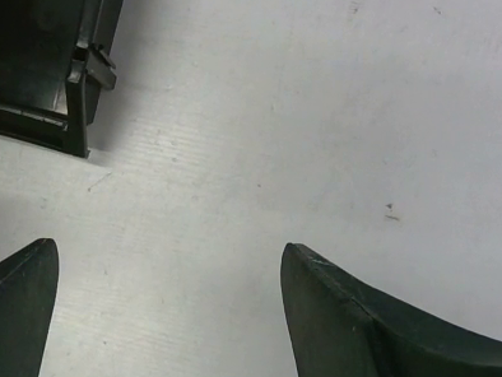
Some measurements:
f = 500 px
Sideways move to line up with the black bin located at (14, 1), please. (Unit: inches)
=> 4.5 in to the left, approximately.
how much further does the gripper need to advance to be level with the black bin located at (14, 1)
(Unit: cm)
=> 25.7 cm more.
